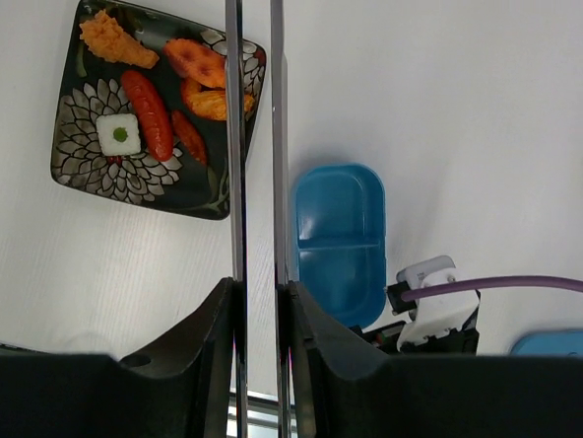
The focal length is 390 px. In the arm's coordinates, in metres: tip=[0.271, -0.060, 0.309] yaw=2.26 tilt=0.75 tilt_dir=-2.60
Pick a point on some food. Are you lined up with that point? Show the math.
Food: at (148, 112)
Going straight down, the gripper lands at: (231, 223)
Offset right in the picture ≈ -0.085 m
Offset up in the picture ≈ 0.114 m
Picture right, in the arm's axes = (cos(yaw), sin(yaw)) = (cos(2.26), sin(2.26)) = (-0.636, 0.772)
Picture up, in the arm's axes = (-sin(yaw), cos(yaw)) = (-0.772, -0.636)
Move = offset right × picture right + offset up × picture up = -0.085 × (-0.636, 0.772) + 0.114 × (-0.772, -0.636) = (-0.034, -0.138) m
Target = tip + move = (0.271, -0.060) + (-0.034, -0.138) = (0.237, -0.198) m
Distance to move = √((-0.034)² + (-0.138)²) = 0.142 m
Lined up (within 0.02 m)? 0.142 ≥ 0.02, so no
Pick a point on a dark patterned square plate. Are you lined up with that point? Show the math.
Dark patterned square plate: at (86, 148)
Going straight down, the gripper lands at: (231, 223)
Offset right in the picture ≈ -0.153 m
Offset up in the picture ≈ 0.079 m
Picture right, in the arm's axes = (cos(yaw), sin(yaw)) = (cos(2.26), sin(2.26)) = (-0.636, 0.772)
Picture up, in the arm's axes = (-sin(yaw), cos(yaw)) = (-0.772, -0.636)
Move = offset right × picture right + offset up × picture up = -0.153 × (-0.636, 0.772) + 0.079 × (-0.772, -0.636) = (0.036, -0.168) m
Target = tip + move = (0.271, -0.060) + (0.036, -0.168) = (0.307, -0.228) m
Distance to move = √(0.036² + (-0.168)²) = 0.172 m
Lined up (within 0.02 m)? 0.172 ≥ 0.02, so no
